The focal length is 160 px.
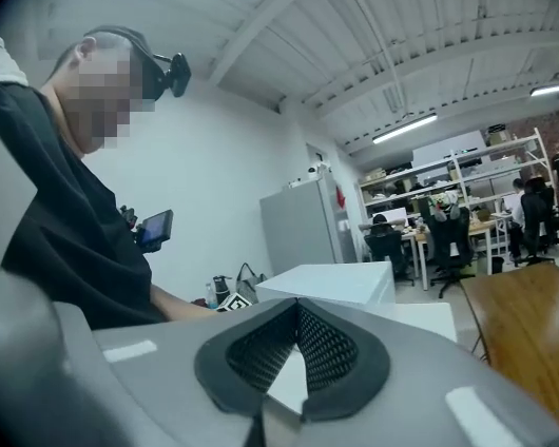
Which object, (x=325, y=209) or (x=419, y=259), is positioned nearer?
(x=325, y=209)

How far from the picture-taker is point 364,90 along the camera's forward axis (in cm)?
148.9

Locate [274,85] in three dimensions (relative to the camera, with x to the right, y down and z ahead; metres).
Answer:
(-0.104, -1.602, 1.541)

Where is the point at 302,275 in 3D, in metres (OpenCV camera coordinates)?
(0.089, 0.213, 0.628)

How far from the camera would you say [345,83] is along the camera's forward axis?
1538mm

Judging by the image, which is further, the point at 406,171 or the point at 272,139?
the point at 406,171

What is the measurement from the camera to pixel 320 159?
5.874 ft

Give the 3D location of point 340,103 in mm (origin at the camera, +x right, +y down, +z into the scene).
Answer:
(770, -1629, 1759)

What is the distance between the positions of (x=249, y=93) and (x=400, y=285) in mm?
3326

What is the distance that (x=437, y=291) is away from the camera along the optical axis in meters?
1.351

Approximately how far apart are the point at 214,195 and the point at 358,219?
8.325ft

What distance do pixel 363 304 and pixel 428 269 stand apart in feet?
9.587

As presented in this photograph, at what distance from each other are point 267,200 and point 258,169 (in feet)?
1.442

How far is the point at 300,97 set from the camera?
1.766 meters

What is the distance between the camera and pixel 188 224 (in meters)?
0.989

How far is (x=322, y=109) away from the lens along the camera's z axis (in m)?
1.950

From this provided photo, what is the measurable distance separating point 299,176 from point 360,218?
6.051 ft

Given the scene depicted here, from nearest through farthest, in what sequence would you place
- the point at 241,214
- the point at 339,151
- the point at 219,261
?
1. the point at 219,261
2. the point at 241,214
3. the point at 339,151

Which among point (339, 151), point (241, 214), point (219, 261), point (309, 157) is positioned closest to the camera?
point (219, 261)

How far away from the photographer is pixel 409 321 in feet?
1.413

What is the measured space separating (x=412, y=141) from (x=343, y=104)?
192.4 cm

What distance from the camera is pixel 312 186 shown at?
0.974m
